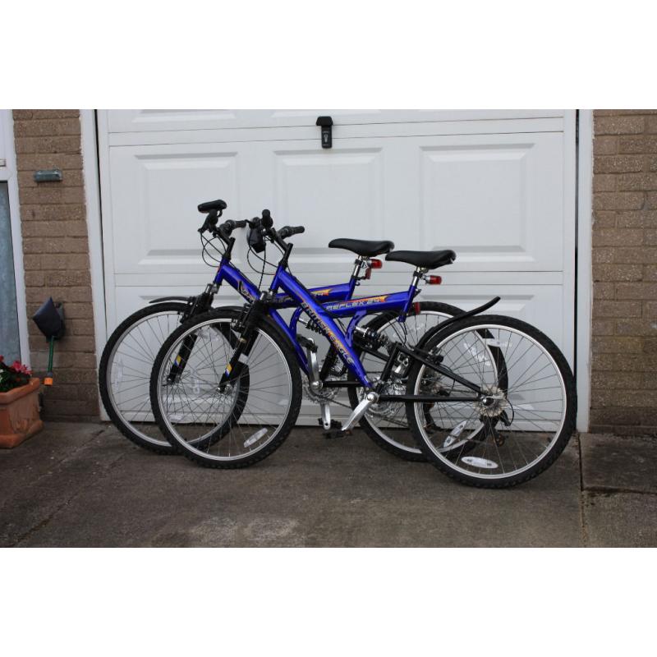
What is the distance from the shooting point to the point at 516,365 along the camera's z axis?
4.21 meters

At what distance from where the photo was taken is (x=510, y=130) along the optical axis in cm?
419

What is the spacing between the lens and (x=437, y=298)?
14.3 feet

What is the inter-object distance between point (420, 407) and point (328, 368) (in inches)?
21.5

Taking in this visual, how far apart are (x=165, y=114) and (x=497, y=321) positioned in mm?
2170

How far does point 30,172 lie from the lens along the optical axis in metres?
4.59

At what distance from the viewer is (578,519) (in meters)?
3.29

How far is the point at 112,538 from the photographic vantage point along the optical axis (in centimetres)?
323

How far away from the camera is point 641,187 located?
4.07m

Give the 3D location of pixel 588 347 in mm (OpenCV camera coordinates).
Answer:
(1341, 100, 4238)

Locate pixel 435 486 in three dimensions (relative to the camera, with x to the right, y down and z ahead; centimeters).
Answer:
(48, 71, 368)

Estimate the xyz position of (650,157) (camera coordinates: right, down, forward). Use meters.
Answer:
(1.59, -0.85, 4.05)

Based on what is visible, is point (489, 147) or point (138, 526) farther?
point (489, 147)

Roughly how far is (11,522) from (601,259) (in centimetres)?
303

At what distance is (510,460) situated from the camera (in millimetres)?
3902

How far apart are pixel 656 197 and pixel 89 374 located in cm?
318

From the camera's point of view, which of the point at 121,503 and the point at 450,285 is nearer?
the point at 121,503

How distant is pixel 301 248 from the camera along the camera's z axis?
440cm

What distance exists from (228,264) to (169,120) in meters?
0.98

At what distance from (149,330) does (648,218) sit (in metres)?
2.68

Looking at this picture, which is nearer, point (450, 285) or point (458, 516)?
point (458, 516)
